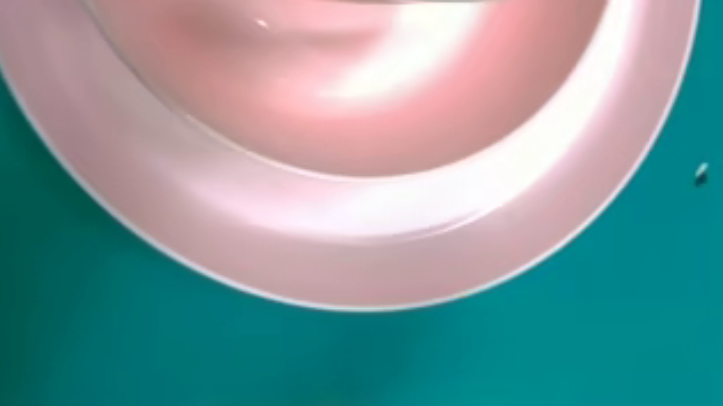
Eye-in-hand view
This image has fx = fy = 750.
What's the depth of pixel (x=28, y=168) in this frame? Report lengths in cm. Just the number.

19.2

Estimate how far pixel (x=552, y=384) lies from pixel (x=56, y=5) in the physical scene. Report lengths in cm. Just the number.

17.7

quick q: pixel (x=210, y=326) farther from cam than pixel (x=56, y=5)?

yes

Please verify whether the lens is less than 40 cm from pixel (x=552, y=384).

yes

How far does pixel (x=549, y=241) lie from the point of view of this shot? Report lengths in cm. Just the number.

20.9

